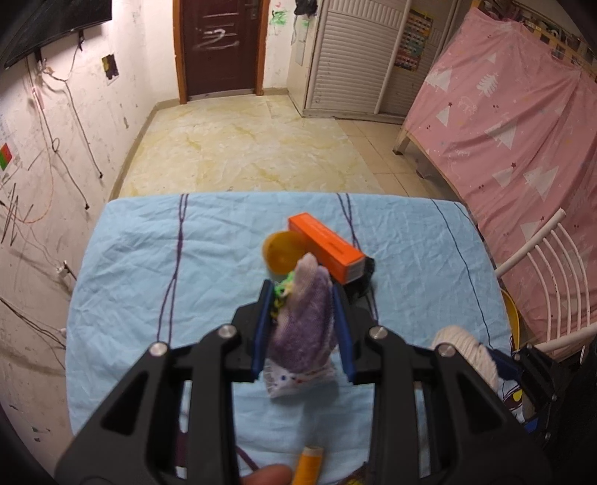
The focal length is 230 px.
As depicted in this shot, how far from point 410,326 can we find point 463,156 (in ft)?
4.766

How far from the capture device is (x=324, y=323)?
10.5 cm

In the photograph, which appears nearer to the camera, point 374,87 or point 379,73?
point 379,73

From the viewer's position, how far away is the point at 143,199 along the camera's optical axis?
0.844ft

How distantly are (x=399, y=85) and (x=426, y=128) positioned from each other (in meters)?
0.842

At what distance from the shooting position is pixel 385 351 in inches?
2.61

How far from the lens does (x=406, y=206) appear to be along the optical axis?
0.313 m

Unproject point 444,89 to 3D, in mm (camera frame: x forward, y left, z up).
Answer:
(1120, -988, 1008)

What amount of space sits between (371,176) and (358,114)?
892 mm

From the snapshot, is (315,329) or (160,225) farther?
(160,225)

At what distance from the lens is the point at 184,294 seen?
201mm

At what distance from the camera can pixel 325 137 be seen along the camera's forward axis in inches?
69.55

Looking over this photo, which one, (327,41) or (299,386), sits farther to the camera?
(327,41)

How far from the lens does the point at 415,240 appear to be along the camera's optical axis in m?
0.280

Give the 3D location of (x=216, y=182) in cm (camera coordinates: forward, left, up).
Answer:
(133.0, 52.8, 32.4)

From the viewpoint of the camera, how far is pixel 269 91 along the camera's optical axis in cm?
216.9

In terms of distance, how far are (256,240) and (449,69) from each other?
5.761 ft
